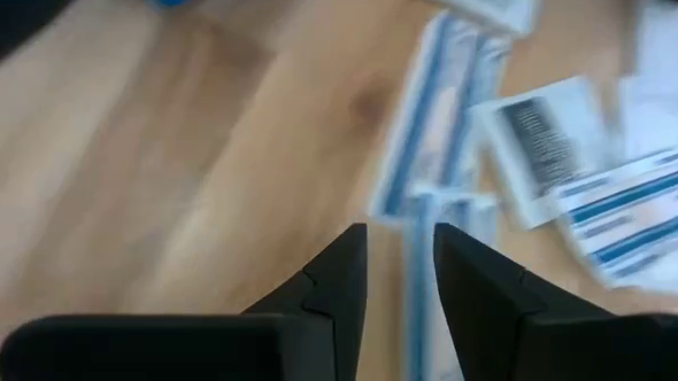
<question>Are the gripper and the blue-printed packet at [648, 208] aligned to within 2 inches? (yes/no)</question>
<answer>No.</answer>
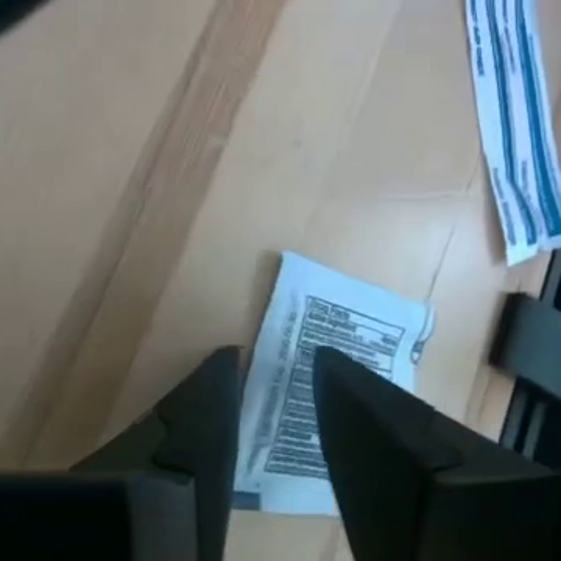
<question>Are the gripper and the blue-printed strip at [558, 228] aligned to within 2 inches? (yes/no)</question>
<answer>No.</answer>
